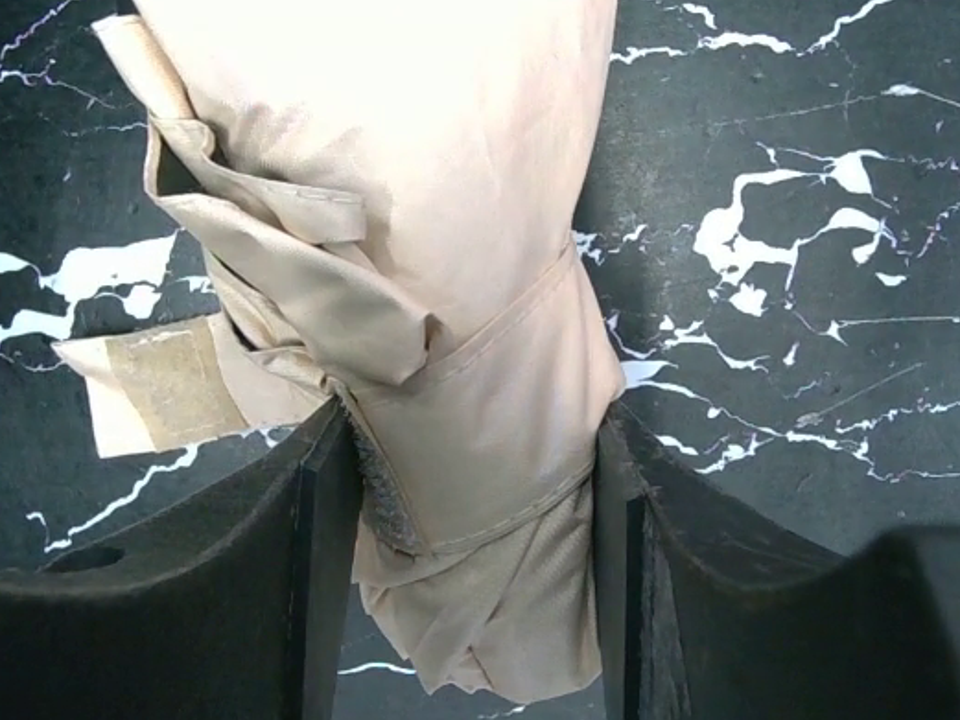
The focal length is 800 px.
What's the distance from my viewpoint to the beige fabric located at [358, 52]? Answer: 11.2 cm
Align with the beige fabric located at [358, 52]: left or right? Answer: Left
